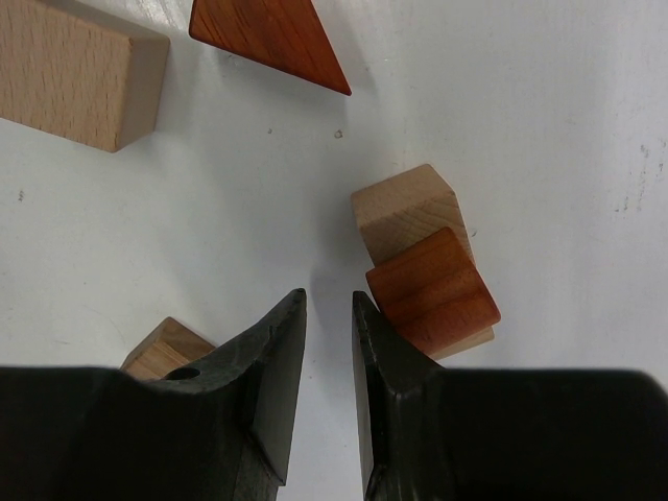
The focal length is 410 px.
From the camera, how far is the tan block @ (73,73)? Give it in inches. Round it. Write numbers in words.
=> four inches
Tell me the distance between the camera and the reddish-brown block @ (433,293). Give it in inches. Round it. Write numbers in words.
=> five inches
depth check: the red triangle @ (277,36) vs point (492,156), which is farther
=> point (492,156)
